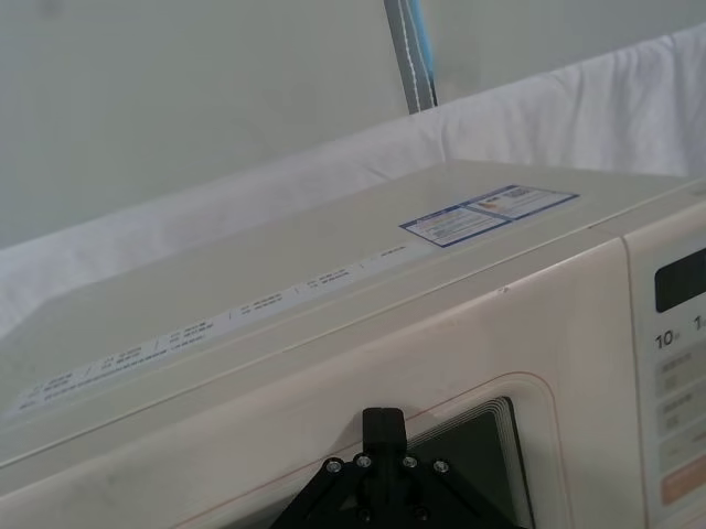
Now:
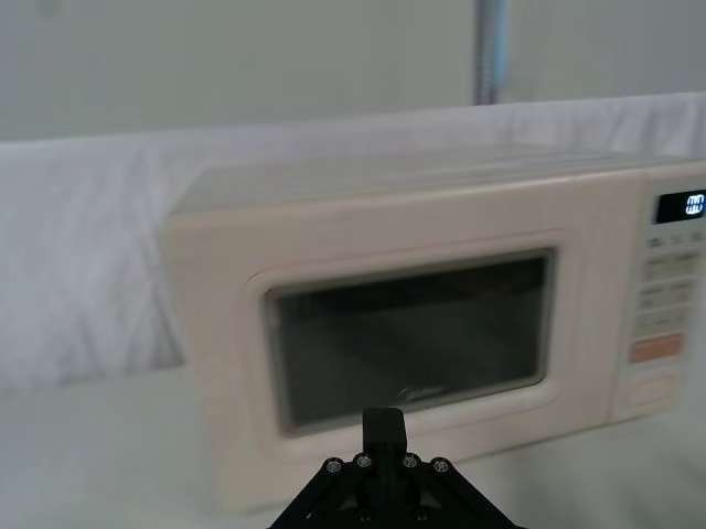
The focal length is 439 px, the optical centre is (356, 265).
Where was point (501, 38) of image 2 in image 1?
[421, 20]
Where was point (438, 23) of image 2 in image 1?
[342, 20]
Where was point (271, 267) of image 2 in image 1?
out of view
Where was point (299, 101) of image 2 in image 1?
[199, 150]
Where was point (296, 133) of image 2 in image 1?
[171, 212]
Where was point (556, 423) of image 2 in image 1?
out of view
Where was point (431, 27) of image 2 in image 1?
[335, 26]
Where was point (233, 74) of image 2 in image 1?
[111, 137]
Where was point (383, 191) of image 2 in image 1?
[158, 417]
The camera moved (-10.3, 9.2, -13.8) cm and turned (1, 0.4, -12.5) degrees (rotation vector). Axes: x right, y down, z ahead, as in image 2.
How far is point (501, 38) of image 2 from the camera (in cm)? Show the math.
Same point in image 1: (421, 20)
Lens distortion: small
With the camera's turn undone = (421, 20) rotated by (-1, -0.4, 12.5) degrees = (467, 49)
Shift in x = 467 - 501 = -34 px
Pixels from centre = 467 - 356 = 111 px
Depth = (focal length * move right - pixels from centre * move ahead) / shift = (439 * (-10.3) - 111 * (-13.8)) / (-34) = (-4521.7 - (-1531.8)) / (-34) = -2989.9 / (-34) = 87.9 cm
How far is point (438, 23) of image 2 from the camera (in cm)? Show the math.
Same point in image 1: (342, 20)
Lens distortion: small
With the camera's turn undone = (342, 20) rotated by (-1, -0.4, 12.5) degrees = (391, 32)
Shift in x = 391 - 438 = -47 px
Pixels from centre = 391 - 356 = 35 px
Depth = (focal length * move right - pixels from centre * move ahead) / shift = (439 * (-10.3) - 35 * (-13.8)) / (-47) = (-4521.7 - (-483)) / (-47) = -4038.7 / (-47) = 85.9 cm
